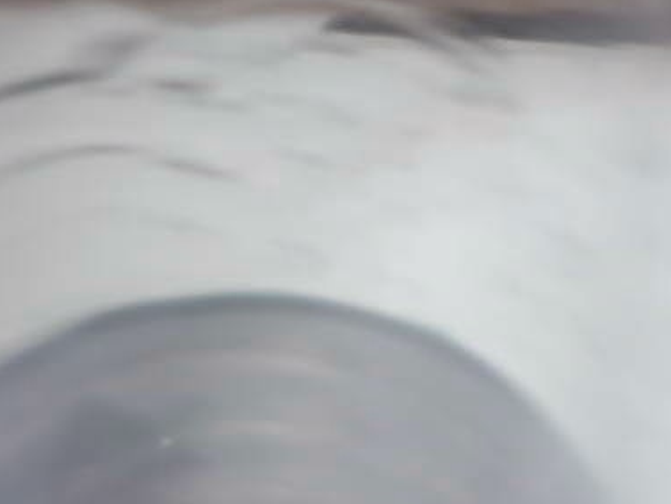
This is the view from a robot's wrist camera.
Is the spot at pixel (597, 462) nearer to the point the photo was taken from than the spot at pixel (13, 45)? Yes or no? Yes
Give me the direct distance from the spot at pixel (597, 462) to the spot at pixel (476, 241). Approximately 0.111 m
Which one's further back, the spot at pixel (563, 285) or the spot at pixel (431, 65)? The spot at pixel (431, 65)
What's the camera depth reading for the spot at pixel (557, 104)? Approximately 0.388 m
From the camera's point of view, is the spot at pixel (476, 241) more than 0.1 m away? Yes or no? Yes
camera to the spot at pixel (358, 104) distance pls Approximately 0.424 m
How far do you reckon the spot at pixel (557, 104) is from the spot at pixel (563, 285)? Approximately 0.147 m
